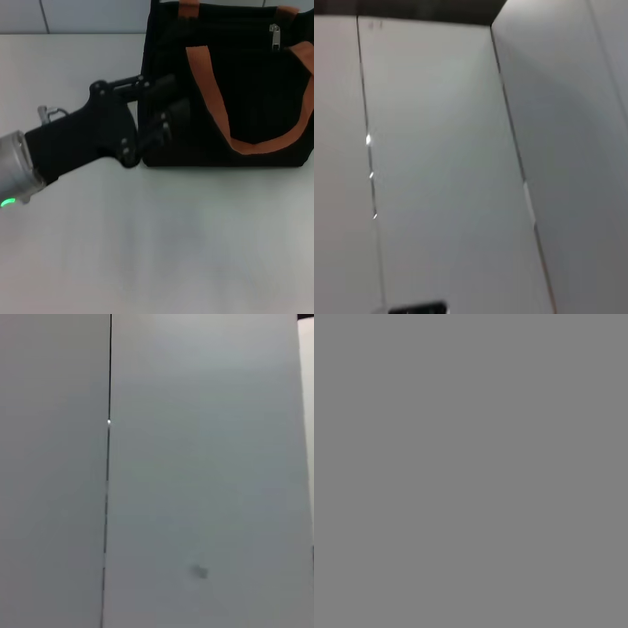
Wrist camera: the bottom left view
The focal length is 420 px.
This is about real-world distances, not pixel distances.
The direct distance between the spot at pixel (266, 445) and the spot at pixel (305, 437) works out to 2.7 inches.
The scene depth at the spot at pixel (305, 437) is 30.5 inches.
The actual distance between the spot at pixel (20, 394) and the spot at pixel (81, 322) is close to 10.7 inches.
